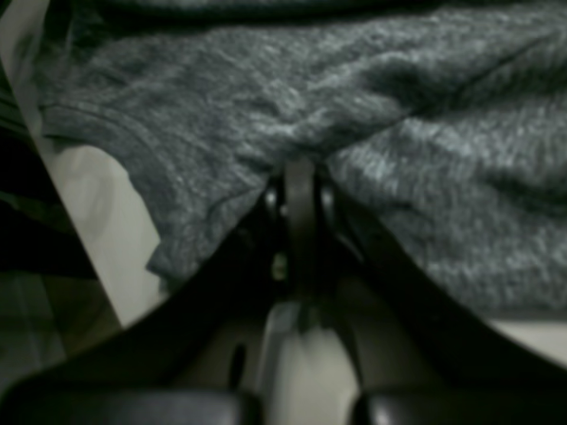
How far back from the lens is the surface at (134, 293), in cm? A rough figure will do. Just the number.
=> 20
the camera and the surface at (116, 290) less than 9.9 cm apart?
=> No
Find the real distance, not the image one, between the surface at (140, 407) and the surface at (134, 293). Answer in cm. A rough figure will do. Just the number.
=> 18
